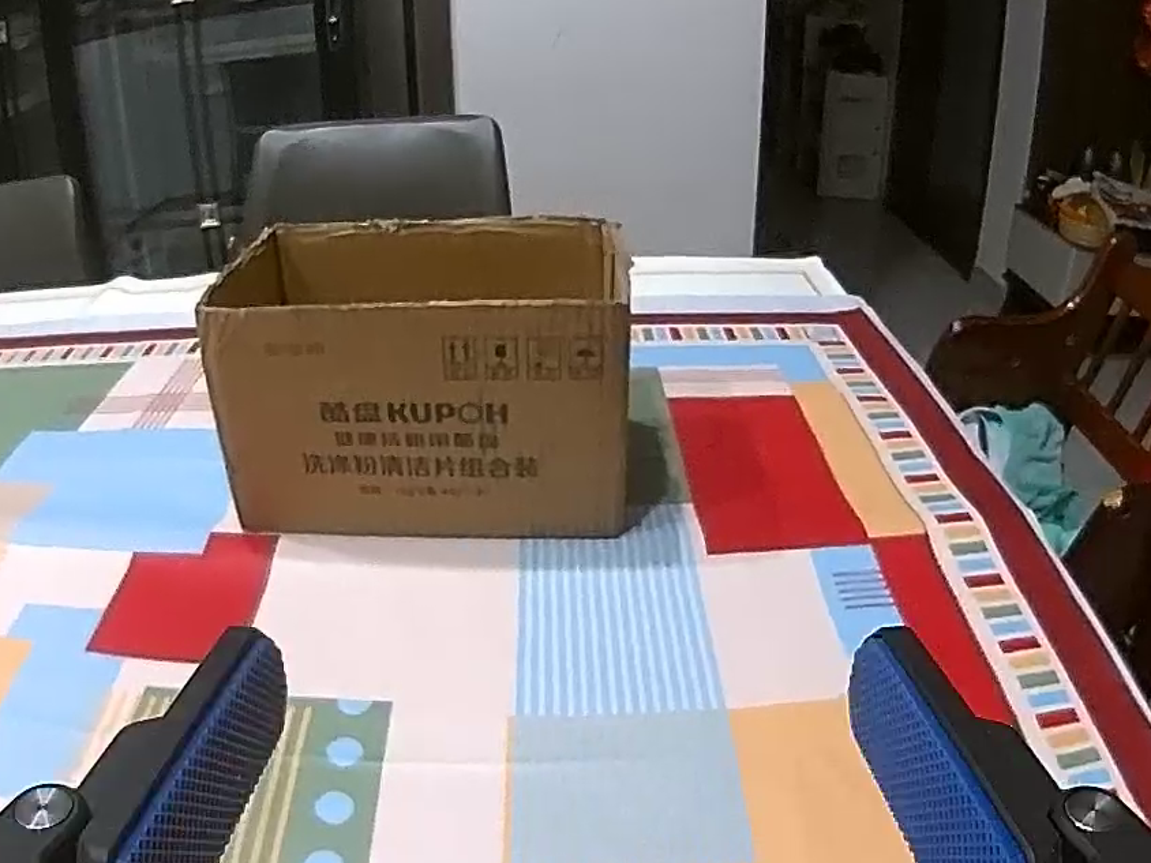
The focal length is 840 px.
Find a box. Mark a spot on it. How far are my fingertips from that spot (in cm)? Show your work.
Where the fingertips would meet: pixel (574, 630), depth ≈ 12.9 cm
Box: pixel (400, 379), depth ≈ 42.4 cm
Forward = object depth − fingertip depth = 42.4 − 12.9 = 29.5 cm
Right of the fingertips ≈ -8.6 cm
Down from the fingertips ≈ -4.6 cm
Straight-line distance = √(forward² + right² + down²) = √(29.5² + (-8.6)² + (-4.6)²) = 31.1 cm
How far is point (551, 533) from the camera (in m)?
0.47
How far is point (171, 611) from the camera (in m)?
0.42
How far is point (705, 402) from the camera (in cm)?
61.6
